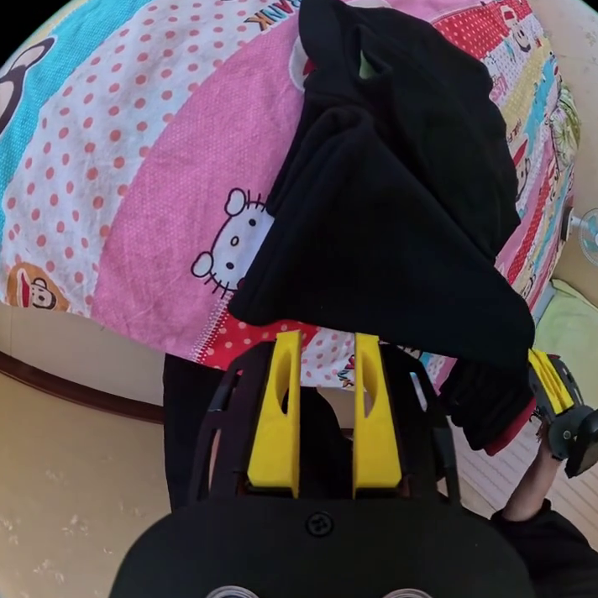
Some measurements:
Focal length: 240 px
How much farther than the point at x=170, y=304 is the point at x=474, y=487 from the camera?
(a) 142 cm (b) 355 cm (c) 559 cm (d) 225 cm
a
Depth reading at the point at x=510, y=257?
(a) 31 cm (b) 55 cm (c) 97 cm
b
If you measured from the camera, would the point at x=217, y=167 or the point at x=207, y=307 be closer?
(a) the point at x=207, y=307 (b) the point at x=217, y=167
b
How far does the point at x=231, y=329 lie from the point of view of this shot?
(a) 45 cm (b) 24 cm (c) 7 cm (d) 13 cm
b
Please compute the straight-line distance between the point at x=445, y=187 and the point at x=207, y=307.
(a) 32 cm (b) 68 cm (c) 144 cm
a
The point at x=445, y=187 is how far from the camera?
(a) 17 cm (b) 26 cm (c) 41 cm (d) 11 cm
b
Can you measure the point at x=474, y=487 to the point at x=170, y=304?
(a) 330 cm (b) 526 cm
a
